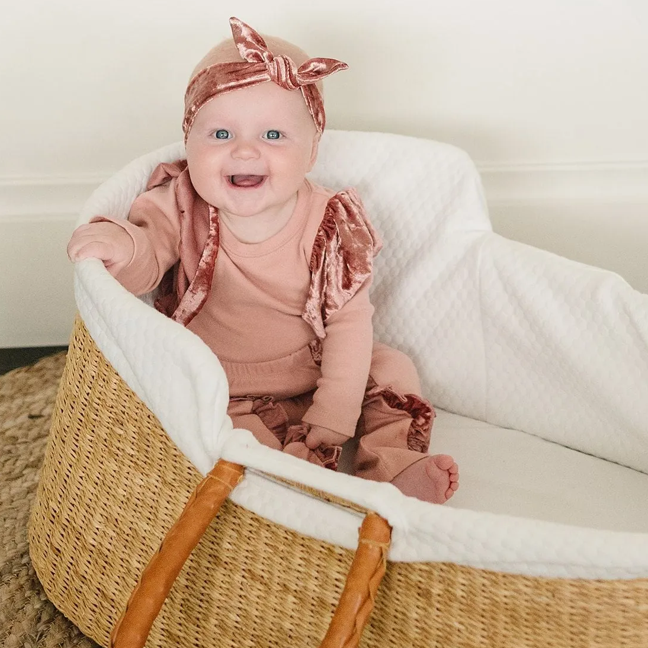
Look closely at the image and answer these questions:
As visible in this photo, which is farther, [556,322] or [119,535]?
[556,322]

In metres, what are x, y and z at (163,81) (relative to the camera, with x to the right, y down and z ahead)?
(-0.22, -0.34, 1.57)

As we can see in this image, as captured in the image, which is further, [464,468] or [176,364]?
[464,468]

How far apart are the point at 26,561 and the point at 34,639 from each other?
125 millimetres

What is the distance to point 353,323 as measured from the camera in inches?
50.1

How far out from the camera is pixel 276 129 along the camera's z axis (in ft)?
3.94

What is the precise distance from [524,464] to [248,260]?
1.27 ft

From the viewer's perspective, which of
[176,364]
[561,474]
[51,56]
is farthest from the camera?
[51,56]

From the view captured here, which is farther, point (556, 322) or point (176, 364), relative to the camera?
point (556, 322)

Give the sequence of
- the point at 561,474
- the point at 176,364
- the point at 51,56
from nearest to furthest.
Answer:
the point at 176,364, the point at 561,474, the point at 51,56

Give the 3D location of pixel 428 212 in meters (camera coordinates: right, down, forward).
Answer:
(0.13, -0.14, 1.39)

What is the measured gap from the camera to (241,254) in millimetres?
1275

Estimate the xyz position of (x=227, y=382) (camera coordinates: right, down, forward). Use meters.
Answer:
(-0.08, 0.05, 0.96)

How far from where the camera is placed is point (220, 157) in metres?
1.19

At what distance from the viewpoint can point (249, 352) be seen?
1286 mm

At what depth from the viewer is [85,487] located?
3.56ft

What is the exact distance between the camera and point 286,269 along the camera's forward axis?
4.21 feet

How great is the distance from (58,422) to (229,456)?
11.9 inches

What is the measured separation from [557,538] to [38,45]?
1.04 metres

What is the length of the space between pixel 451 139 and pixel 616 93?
261 mm

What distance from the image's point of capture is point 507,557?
0.83 metres

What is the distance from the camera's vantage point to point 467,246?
1367 mm

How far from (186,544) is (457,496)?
40 cm
